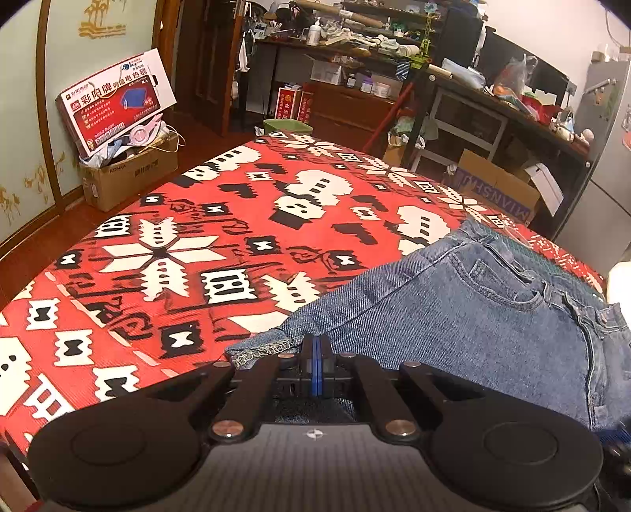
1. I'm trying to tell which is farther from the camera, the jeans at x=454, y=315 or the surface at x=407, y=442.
The jeans at x=454, y=315.
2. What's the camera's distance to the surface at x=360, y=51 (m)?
1.217 meters.
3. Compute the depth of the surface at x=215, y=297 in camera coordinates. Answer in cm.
18.8 centimeters.
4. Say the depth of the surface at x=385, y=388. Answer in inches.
3.1 inches.
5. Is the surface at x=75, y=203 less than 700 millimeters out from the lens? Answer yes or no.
No.
